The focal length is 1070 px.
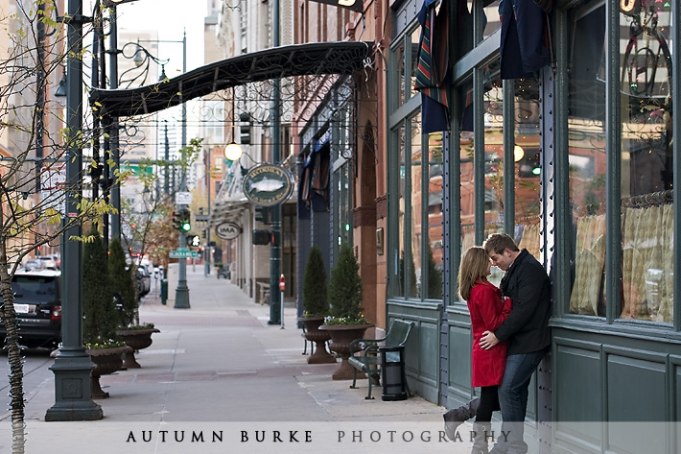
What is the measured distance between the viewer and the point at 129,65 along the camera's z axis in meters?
55.6

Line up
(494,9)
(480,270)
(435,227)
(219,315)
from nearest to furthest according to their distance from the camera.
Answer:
(480,270)
(494,9)
(435,227)
(219,315)

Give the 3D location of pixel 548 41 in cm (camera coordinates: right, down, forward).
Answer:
(176, -157, 908)

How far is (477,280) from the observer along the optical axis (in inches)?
347

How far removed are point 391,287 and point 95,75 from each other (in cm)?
720

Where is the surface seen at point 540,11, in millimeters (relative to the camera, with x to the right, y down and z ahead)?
(1705, -1832, 9124)

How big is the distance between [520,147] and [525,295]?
229 centimetres

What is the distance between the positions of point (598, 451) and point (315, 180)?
752 inches

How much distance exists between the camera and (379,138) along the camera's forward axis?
17.0 m

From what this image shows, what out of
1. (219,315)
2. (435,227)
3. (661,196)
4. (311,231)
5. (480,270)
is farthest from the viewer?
(219,315)

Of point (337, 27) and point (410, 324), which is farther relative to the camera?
point (337, 27)

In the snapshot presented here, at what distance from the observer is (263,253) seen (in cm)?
4906

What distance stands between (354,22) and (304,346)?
7.27 metres

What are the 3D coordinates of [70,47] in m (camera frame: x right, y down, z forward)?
(-2.05, -1.36, 8.04)

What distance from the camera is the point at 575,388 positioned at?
834 centimetres

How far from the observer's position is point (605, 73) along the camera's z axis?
830cm

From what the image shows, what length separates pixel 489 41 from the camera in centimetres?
1110

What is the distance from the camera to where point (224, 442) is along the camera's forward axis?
1056cm

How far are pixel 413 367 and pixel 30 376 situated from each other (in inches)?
315

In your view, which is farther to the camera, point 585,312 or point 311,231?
point 311,231

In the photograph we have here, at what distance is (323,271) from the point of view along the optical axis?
21016 millimetres

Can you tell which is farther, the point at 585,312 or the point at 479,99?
the point at 479,99

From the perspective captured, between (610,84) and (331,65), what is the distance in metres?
10.1
